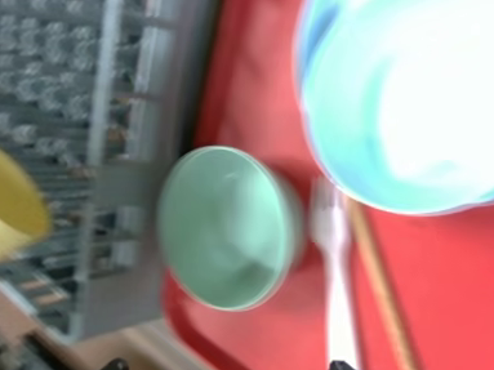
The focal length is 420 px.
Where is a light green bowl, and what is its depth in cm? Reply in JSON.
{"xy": [230, 233], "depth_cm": 35.6}
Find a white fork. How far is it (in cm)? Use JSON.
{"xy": [328, 209], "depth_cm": 29.5}
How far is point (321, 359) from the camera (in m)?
0.318
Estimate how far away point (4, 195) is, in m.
0.252
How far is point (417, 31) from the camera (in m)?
0.249
